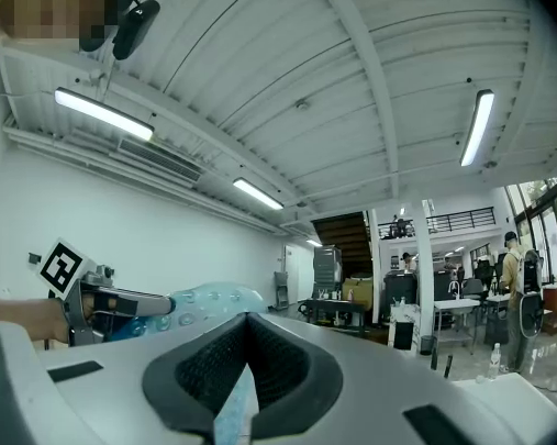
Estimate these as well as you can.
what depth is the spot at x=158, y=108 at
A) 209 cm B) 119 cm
B) 119 cm
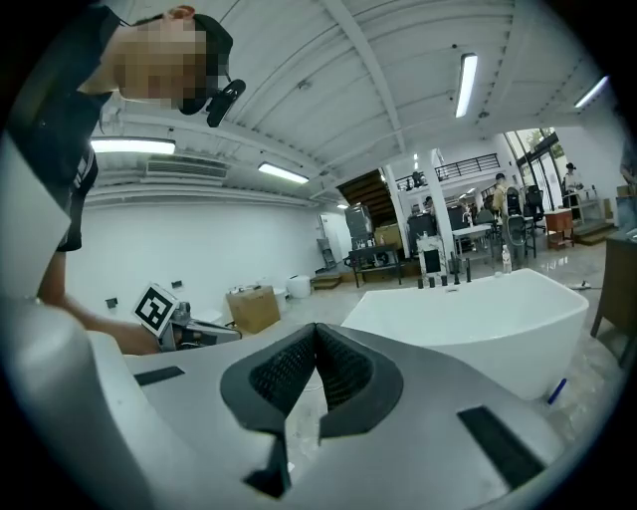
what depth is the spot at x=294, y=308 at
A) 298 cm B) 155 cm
A) 298 cm
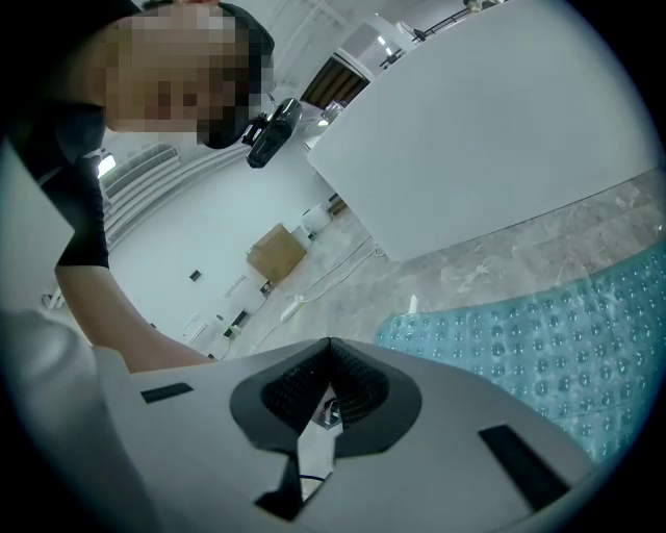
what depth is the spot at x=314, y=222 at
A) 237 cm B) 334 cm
B) 334 cm
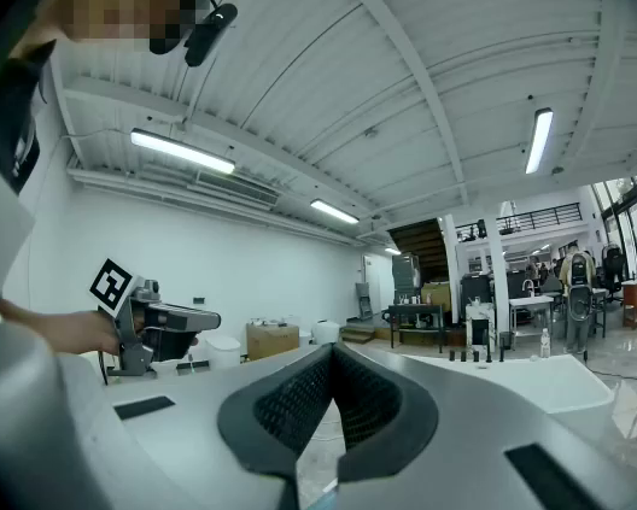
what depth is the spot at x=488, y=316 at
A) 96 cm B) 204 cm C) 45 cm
B) 204 cm
